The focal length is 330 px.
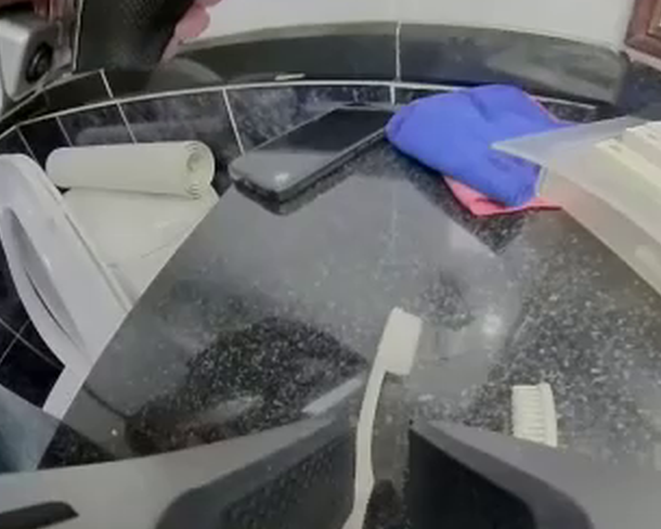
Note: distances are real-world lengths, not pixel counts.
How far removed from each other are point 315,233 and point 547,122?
0.240 m

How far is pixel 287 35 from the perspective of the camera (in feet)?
1.057

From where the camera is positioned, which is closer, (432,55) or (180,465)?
(180,465)

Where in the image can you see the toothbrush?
(356, 493)

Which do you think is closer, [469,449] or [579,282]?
[469,449]

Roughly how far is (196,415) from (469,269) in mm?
166

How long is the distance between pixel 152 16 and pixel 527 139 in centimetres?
24.2

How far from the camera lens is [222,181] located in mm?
539

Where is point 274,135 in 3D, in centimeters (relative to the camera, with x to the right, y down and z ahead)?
(-8.1, -17.7, 43.7)

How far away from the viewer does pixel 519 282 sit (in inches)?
6.63

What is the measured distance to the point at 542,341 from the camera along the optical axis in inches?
5.59

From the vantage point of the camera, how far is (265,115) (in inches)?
16.41

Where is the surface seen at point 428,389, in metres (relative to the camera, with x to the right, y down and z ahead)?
(0.043, 0.058, 0.140)

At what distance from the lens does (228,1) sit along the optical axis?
1.047 feet

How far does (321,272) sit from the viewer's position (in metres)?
0.198

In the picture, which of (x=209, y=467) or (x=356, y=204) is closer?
(x=209, y=467)

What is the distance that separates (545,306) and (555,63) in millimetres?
262

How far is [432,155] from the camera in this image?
0.240 meters

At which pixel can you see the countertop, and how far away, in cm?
(603,300), 14.8 cm
